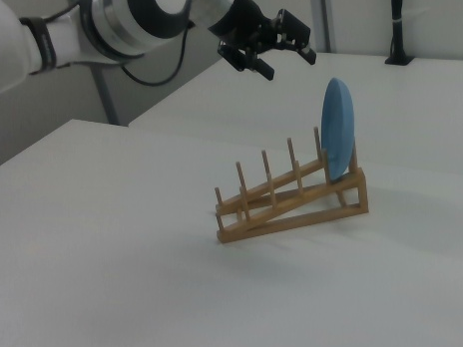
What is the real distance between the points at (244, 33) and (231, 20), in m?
0.030
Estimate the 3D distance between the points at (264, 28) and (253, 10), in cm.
3.1
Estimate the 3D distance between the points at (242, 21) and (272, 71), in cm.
15.7
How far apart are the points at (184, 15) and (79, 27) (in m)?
0.140
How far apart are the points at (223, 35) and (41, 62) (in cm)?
26.0
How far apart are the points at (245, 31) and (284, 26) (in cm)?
5.7
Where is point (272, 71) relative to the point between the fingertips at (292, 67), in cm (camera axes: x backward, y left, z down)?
-2.7, 3.4, 0.1
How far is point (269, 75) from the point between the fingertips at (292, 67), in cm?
4.4
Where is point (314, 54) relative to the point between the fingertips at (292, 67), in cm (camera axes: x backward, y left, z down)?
4.2, -3.6, -1.2
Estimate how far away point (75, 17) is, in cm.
78.1
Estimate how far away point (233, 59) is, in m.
0.972
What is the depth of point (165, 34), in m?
0.752
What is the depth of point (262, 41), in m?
0.911
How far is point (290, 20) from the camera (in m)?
0.894
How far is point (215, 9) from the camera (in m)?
0.836
